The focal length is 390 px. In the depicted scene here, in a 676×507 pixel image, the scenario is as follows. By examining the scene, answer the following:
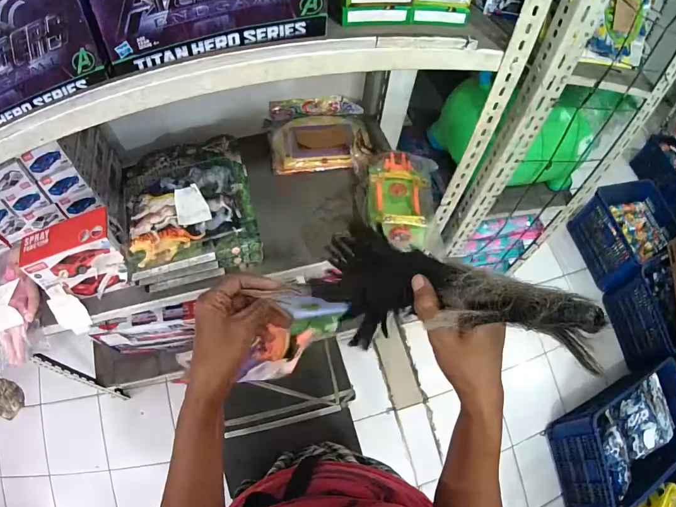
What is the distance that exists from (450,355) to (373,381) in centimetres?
110.3

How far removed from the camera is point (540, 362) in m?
1.50

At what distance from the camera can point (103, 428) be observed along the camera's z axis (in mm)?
1197

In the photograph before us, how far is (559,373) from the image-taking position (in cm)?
143.7

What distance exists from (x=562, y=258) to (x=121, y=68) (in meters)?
2.02

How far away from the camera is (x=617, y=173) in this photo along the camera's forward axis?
1.89 m

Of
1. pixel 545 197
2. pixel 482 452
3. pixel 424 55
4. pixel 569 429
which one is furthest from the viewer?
pixel 569 429

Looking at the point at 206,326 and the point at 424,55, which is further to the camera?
the point at 424,55

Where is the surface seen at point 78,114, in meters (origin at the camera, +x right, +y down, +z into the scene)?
(-0.238, -0.138, 0.287)

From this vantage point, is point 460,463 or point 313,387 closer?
point 460,463

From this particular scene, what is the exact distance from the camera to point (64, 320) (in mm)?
627

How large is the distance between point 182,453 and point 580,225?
6.904 feet

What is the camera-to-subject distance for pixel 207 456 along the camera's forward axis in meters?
0.30

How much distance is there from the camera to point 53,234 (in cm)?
53.0

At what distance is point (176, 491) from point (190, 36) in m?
0.42

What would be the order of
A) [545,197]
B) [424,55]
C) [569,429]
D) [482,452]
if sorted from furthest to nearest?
[569,429] > [545,197] > [424,55] > [482,452]

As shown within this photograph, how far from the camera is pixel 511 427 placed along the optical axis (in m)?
1.37

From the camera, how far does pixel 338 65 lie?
0.34 metres

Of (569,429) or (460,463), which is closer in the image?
(460,463)

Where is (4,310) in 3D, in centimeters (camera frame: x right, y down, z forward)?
(-67.5, 9.8, 56.3)

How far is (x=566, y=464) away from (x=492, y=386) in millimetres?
1431

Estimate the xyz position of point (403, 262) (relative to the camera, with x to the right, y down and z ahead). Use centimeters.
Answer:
(5.3, 0.7, 31.0)

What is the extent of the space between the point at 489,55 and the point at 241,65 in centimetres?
27.2
